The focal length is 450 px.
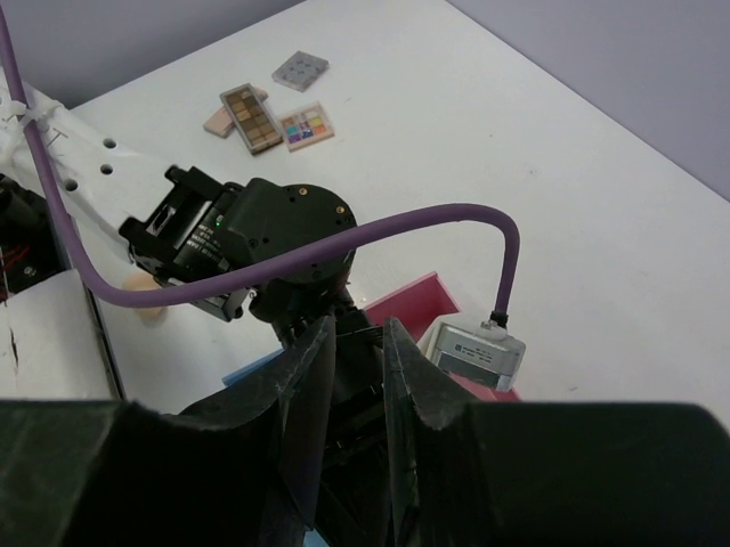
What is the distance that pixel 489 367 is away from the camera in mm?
230

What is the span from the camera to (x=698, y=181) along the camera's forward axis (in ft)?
1.764

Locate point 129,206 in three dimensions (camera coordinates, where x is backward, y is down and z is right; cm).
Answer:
(-26.1, -3.7, -14.4)

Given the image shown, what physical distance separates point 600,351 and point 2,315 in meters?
0.704

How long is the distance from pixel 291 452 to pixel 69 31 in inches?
35.70

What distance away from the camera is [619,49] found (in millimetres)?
543

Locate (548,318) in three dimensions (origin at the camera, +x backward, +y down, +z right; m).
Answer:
(-0.474, 0.051, 0.183)

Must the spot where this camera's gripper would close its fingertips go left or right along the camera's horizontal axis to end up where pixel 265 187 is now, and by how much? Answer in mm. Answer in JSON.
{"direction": "left", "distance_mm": 50}

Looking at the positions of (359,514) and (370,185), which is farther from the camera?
(370,185)

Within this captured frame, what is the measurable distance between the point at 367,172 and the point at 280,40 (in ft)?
1.183

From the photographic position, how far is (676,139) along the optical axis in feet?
1.769

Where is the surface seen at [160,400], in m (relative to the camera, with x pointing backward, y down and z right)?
(-0.481, 0.141, -0.232)

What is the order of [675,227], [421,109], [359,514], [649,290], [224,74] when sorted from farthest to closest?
[224,74] → [421,109] → [675,227] → [649,290] → [359,514]

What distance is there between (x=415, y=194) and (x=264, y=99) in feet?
1.026

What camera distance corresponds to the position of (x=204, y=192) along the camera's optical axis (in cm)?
28.0

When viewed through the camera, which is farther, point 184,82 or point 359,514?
point 184,82

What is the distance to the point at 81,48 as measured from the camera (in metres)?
0.750

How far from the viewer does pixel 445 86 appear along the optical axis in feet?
2.205

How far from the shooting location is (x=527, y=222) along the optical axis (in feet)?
1.759

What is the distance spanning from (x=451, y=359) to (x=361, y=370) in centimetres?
5.8

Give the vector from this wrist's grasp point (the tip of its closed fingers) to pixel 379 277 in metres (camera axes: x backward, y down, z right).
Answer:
(-0.374, -0.011, 0.011)

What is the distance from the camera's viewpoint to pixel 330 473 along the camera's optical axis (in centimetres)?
26.0

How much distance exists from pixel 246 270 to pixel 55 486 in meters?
0.151

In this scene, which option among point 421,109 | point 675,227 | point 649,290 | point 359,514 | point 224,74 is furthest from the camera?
point 224,74

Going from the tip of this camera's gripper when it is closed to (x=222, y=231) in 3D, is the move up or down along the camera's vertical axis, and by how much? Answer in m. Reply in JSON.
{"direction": "up", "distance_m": 0.038}

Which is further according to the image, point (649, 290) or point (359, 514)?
point (649, 290)

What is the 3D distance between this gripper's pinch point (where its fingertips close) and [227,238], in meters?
0.107
